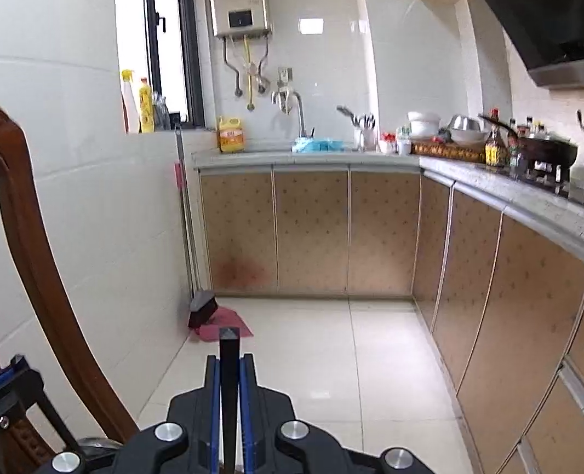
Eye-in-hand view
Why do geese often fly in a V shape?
Flying in a V helps them save energy by using the lift from the bird ahead.
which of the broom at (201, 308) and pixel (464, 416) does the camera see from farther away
The broom at (201, 308)
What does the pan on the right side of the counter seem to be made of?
Dark metal
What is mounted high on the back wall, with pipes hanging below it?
A water heater
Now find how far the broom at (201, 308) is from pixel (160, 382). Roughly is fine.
41 cm
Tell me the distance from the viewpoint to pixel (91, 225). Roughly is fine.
84 cm
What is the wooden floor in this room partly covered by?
The floor is pale tile, not wood
